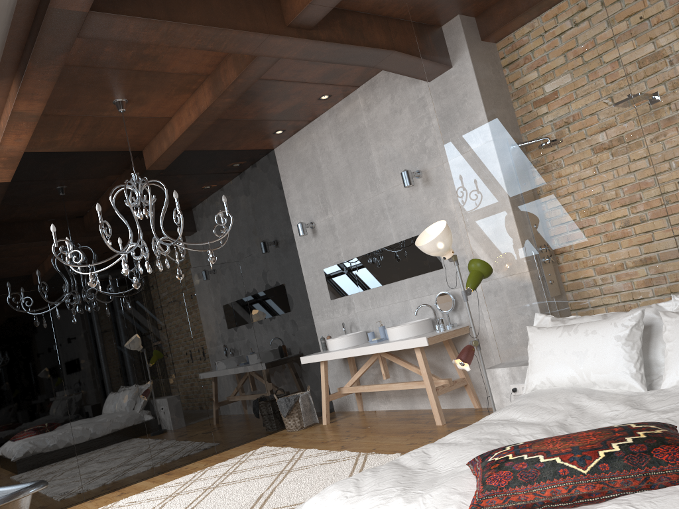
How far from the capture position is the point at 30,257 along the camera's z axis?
555 centimetres

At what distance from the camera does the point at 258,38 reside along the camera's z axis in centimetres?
401

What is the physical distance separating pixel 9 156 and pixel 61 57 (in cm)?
175

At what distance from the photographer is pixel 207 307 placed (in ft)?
21.3

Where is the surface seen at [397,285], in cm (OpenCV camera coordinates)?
(59, 32, 602)

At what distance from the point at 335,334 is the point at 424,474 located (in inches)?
178

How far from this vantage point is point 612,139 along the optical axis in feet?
11.5

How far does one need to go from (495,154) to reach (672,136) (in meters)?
1.17

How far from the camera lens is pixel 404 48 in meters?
4.81

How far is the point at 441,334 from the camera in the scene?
5.12 m

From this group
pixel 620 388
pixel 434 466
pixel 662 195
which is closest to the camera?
pixel 434 466

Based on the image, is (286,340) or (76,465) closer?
(76,465)

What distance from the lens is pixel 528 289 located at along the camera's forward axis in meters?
4.07

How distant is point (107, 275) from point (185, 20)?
10.4 feet

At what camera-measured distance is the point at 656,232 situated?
11.0ft

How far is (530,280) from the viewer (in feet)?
13.3

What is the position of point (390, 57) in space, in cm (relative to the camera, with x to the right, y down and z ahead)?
(42, -162, 482)

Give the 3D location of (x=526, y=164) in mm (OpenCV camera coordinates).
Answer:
(1260, -606, 3968)

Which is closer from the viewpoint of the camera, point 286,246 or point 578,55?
point 578,55

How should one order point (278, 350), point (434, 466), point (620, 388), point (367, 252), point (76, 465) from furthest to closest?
point (278, 350)
point (367, 252)
point (76, 465)
point (620, 388)
point (434, 466)

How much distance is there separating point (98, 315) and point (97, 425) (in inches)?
41.2

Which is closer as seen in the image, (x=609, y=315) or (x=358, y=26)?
(x=609, y=315)

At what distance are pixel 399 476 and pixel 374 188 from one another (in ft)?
13.2
